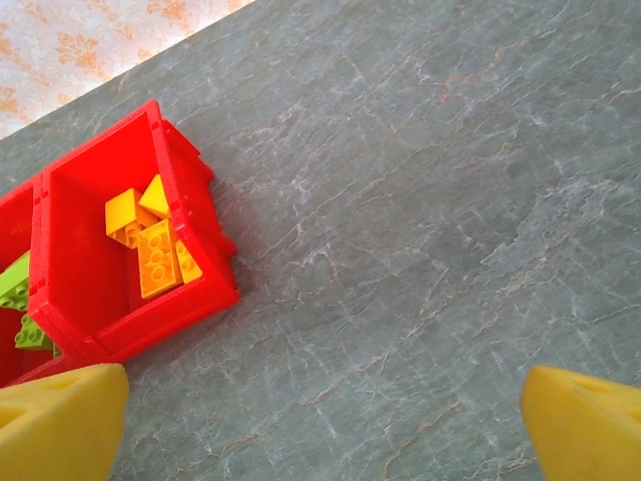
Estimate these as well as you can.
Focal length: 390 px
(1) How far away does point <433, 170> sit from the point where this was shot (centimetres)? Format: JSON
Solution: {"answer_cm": 29.4}
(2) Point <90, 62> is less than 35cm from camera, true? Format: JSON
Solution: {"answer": false}
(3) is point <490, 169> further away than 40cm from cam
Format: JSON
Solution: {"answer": false}
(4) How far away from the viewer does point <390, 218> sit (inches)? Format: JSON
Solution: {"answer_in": 11.4}
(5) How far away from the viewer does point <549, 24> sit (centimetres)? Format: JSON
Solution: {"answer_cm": 31.4}
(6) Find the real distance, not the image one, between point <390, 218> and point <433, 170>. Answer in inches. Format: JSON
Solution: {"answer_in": 1.9}
